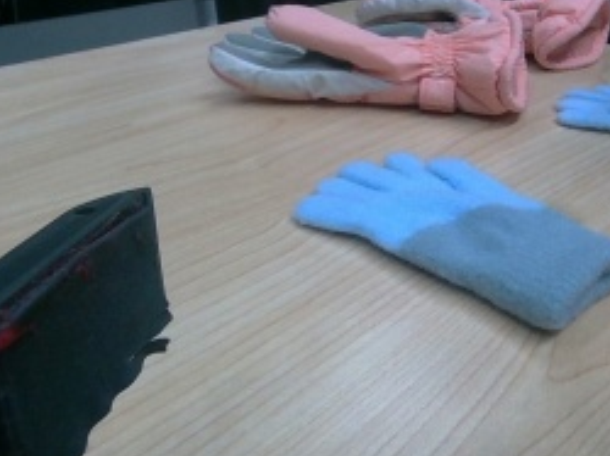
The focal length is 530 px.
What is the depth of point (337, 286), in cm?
19.9
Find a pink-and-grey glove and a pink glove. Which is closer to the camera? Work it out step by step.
Pink-and-grey glove: at (567, 18), depth ≈ 39.6 cm
Pink glove: at (445, 69), depth ≈ 32.3 cm
Compare the depths: 32.3 < 39.6
Closer: pink glove
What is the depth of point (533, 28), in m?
0.404
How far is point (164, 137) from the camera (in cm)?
31.3
